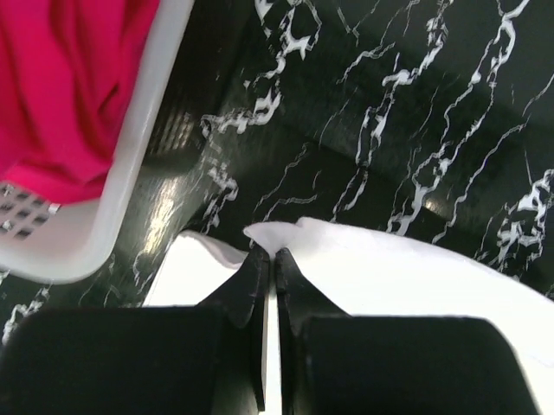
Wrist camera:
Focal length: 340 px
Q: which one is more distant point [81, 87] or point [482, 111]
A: point [482, 111]
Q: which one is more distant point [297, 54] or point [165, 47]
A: point [297, 54]
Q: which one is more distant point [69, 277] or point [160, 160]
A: point [160, 160]
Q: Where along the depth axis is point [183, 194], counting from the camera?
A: about 28.5 cm
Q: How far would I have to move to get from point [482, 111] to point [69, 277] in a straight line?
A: about 31.2 cm
